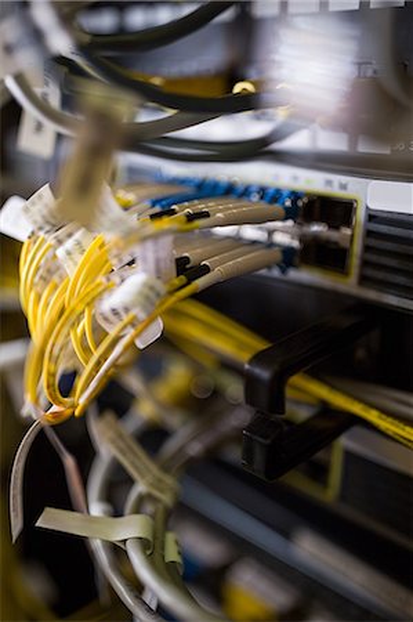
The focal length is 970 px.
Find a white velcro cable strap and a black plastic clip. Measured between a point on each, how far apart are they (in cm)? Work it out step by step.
White velcro cable strap: pixel (100, 525), depth ≈ 37.9 cm
Black plastic clip: pixel (300, 355), depth ≈ 36.0 cm
Gap in the image plane ≈ 10.2 cm
Depth gap = 37.9 − 36.0 = 1.9 cm
Distance = √(gap in the image plane² + depth gap²) = √(10.2² + 1.9²) = 10.4 cm
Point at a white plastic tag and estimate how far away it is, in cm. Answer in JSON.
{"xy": [20, 480], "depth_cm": 38.2}
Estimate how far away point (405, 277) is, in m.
0.378
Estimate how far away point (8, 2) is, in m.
0.353
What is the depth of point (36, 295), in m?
0.375
